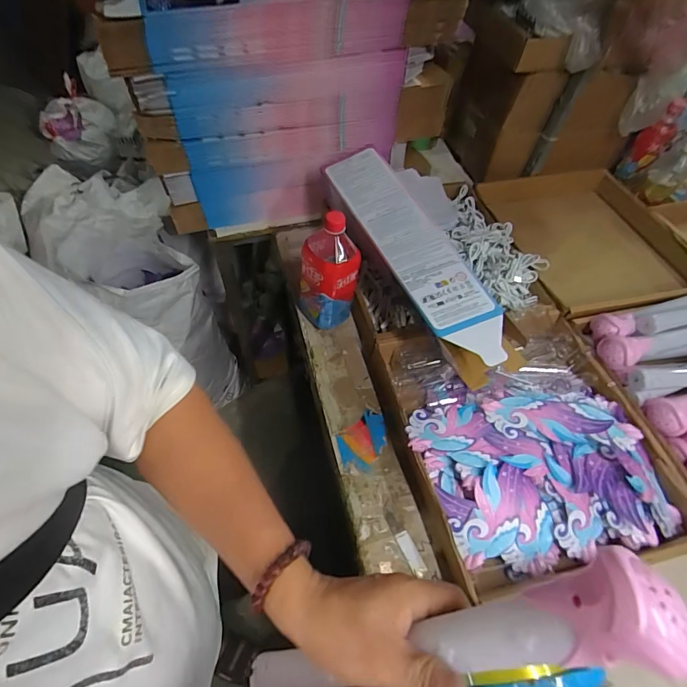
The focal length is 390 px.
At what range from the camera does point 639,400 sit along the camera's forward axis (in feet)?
2.119

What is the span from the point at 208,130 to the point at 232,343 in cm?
79.9

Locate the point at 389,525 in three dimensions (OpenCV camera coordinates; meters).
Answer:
(0.058, 0.249, 0.549)

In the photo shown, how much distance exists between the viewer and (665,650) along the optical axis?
0.185 m

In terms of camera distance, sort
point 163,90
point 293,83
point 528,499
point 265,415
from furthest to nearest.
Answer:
point 265,415 → point 293,83 → point 163,90 → point 528,499

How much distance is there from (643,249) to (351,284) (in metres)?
0.705

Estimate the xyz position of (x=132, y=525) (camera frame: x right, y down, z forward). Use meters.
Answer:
(-0.158, 0.135, 0.281)

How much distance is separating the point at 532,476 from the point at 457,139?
0.934 m

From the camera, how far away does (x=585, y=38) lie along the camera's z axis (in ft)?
2.511

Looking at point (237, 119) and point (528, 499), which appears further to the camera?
point (237, 119)

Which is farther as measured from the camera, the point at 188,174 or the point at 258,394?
the point at 258,394

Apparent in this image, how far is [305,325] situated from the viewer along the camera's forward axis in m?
0.729

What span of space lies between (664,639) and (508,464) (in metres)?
0.383

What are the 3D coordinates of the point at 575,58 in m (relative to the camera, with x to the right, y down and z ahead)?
(0.433, -0.538, 0.787)

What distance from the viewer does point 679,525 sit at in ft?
1.919

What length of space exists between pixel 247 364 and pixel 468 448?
3.232ft

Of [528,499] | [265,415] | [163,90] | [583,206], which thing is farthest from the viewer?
[265,415]

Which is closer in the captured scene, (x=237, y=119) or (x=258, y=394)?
(x=237, y=119)

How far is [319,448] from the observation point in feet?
4.628

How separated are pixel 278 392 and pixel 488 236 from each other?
0.942 m

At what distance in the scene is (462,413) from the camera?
1.991 feet

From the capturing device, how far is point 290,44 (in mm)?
637

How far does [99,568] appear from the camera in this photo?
0.745ft
